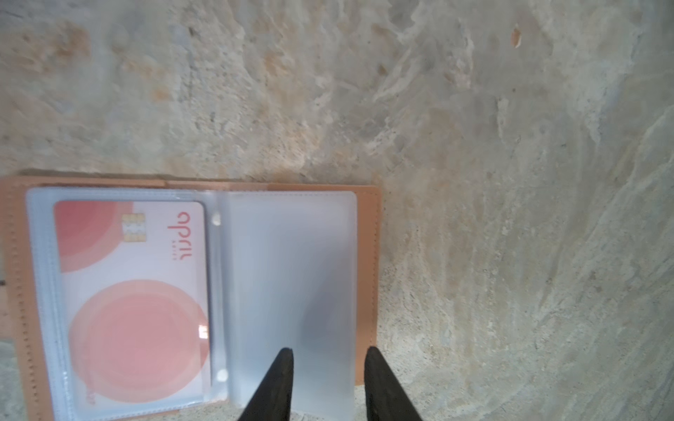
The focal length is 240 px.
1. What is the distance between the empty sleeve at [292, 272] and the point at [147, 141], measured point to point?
86 millimetres
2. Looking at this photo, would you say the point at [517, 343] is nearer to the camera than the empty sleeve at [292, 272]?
No
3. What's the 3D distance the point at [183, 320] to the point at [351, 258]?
87 millimetres
